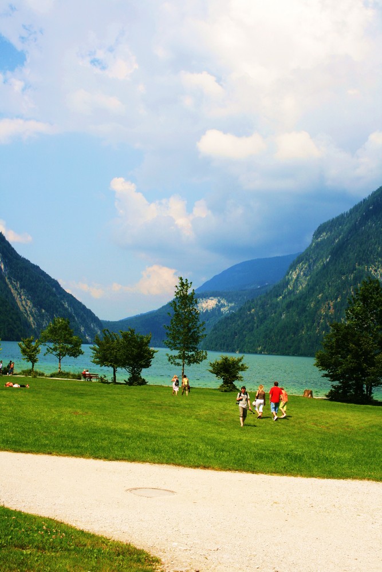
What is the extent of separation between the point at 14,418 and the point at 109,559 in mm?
17111

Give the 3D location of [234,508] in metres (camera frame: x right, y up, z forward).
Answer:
(1.12, -5.72, 11.15)

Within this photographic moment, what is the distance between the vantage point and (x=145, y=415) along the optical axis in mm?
26906

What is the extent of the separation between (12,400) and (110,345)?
103 feet

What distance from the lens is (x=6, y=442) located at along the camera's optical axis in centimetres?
1758

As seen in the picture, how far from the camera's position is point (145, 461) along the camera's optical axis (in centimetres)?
1623

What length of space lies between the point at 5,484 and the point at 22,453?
4454 millimetres

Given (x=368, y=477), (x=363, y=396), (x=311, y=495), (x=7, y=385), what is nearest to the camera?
(x=311, y=495)

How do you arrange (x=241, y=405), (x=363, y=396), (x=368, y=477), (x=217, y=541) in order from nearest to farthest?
(x=217, y=541) < (x=368, y=477) < (x=241, y=405) < (x=363, y=396)

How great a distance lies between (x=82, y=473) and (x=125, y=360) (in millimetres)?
43196

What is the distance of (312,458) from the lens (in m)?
18.1

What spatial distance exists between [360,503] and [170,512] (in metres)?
5.85

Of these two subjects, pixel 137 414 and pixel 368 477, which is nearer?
pixel 368 477

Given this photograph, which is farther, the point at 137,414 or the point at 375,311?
the point at 375,311

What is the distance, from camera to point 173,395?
4097 centimetres

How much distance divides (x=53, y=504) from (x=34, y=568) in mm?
3790

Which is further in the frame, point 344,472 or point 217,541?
point 344,472

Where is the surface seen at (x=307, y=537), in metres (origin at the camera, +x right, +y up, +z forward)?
(2.50, -5.41, 9.32)

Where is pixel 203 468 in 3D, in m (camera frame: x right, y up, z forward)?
(0.44, -6.67, 15.86)

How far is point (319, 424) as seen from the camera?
92.2ft

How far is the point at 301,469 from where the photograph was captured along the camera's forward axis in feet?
53.4

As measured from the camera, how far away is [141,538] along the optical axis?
8.65m

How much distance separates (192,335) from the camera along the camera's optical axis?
2269 inches
